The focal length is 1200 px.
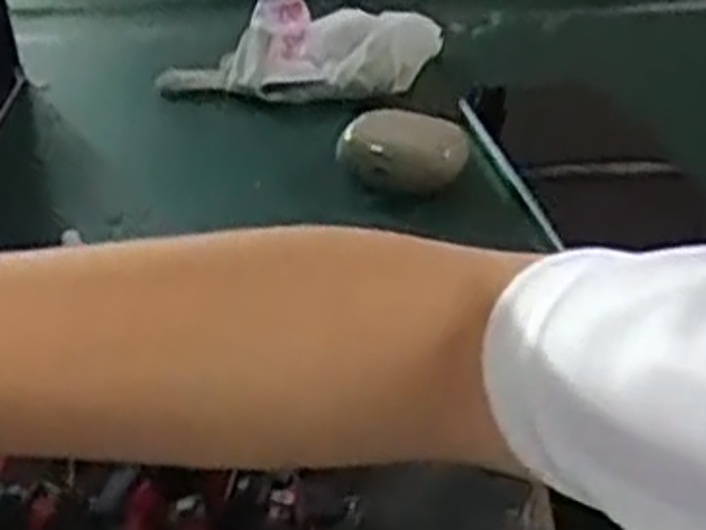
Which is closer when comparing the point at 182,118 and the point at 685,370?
the point at 685,370

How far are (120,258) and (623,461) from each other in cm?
12.9

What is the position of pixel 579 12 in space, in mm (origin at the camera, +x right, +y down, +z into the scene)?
(130, -144, 691)

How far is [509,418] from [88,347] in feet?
0.35

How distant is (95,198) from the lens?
55.3cm

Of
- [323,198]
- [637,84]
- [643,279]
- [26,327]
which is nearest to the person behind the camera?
[26,327]

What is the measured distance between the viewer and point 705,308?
0.876 feet

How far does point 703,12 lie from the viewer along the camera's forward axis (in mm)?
696

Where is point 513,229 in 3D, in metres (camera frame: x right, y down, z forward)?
(0.072, -0.016, 0.540)

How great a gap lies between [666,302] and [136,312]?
0.399ft

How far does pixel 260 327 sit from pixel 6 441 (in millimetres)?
64

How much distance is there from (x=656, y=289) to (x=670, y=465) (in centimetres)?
4.2

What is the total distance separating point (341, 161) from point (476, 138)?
0.212 ft

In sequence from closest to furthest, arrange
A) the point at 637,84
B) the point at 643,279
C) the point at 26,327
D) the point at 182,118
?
the point at 26,327 → the point at 643,279 → the point at 182,118 → the point at 637,84

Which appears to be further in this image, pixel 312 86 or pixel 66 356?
pixel 312 86

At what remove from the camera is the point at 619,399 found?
27.5cm

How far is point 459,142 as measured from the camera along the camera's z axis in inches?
21.61

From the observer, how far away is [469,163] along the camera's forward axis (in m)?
0.54

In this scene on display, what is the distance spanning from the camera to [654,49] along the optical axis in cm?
71.2

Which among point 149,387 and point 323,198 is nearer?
point 149,387

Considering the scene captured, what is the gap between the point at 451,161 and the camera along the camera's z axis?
0.54 meters

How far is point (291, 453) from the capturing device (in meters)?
0.32

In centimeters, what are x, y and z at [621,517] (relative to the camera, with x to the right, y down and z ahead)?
(6.8, 6.4, 30.1)
